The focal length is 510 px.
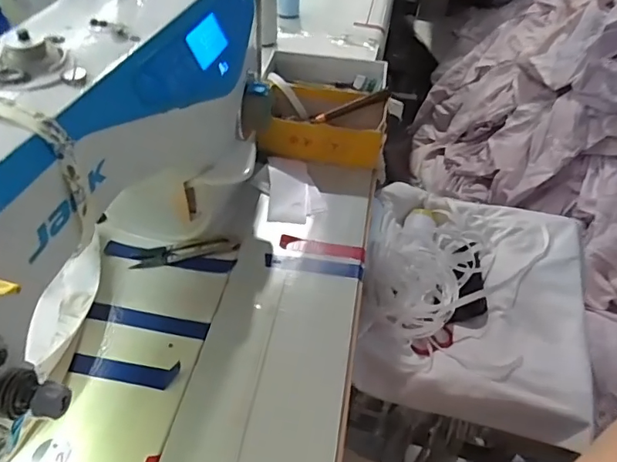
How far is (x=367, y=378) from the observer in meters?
0.646

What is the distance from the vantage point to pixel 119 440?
35.5 centimetres

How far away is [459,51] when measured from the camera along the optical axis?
1.607 meters

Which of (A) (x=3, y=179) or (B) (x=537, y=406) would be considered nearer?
(A) (x=3, y=179)

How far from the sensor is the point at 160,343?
0.414 meters

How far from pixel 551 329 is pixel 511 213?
22.0 centimetres

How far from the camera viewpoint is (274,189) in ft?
1.794

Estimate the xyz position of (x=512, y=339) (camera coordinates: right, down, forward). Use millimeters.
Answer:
(280, 150, 695)

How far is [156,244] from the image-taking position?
494 millimetres

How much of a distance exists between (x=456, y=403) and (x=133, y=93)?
0.534m

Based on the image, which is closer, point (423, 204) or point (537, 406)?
point (537, 406)

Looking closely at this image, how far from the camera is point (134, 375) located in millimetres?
391

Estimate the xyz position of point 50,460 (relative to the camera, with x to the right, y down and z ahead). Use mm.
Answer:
(-176, 157, 343)

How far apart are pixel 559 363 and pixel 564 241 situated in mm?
222

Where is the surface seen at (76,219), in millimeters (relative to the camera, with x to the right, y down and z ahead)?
(-127, -6, 275)

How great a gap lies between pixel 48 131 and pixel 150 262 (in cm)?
24.3

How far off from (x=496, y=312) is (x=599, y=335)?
563 mm

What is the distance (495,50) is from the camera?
60.45 inches

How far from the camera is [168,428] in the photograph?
0.362m

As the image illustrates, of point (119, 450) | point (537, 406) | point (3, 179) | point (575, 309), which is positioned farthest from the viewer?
point (575, 309)

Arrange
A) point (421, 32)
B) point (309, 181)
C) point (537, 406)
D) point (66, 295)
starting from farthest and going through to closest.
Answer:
point (421, 32), point (537, 406), point (309, 181), point (66, 295)

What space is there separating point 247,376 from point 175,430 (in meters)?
0.068

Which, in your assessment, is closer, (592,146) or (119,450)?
(119,450)
